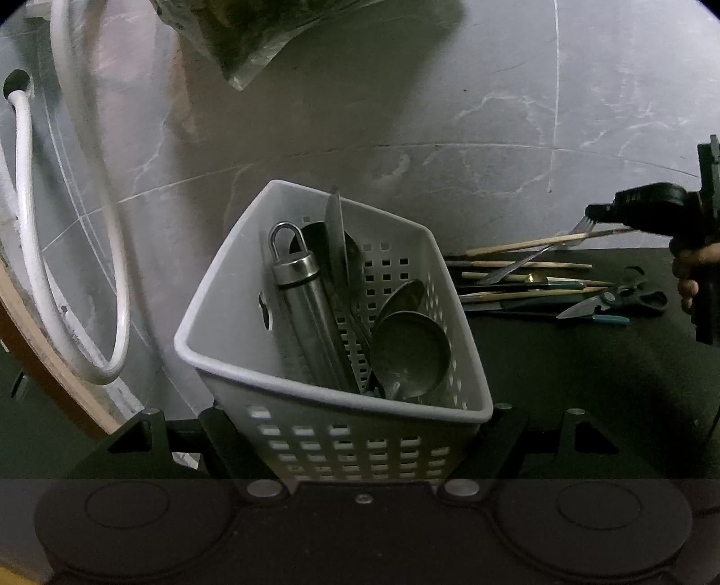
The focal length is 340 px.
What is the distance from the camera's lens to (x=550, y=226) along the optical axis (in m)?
0.39

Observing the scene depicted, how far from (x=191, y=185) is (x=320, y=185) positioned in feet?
0.49

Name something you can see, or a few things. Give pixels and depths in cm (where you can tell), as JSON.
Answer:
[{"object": "white perforated basket", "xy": [271, 316], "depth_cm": 13.6}, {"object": "dark table", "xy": [563, 368], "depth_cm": 25.9}, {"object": "grey marbled wall", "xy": [406, 113], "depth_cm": 29.9}, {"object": "white hose", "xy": [27, 216]}, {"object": "flat blade", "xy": [334, 233], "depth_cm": 15.9}, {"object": "fork", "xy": [541, 252]}]

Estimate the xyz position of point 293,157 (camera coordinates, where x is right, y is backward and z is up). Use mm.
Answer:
(-74, -324, 160)

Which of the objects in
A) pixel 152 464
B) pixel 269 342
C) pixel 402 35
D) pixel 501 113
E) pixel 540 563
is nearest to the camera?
pixel 540 563

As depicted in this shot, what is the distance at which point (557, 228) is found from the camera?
387 millimetres

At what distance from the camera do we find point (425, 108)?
0.30m

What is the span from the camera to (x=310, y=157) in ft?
1.07

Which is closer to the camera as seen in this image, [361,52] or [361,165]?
[361,52]

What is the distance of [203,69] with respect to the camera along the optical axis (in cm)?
24.9

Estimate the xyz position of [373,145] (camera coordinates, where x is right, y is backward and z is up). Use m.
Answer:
(0.010, -0.321, 0.170)

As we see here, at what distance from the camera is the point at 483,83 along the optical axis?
10.84 inches

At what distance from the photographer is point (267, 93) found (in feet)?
0.91

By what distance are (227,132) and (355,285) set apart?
0.829ft

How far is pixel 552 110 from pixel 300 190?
32.3 cm

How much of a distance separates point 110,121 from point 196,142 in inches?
5.00

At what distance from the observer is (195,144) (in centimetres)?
30.1

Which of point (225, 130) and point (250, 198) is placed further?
point (250, 198)
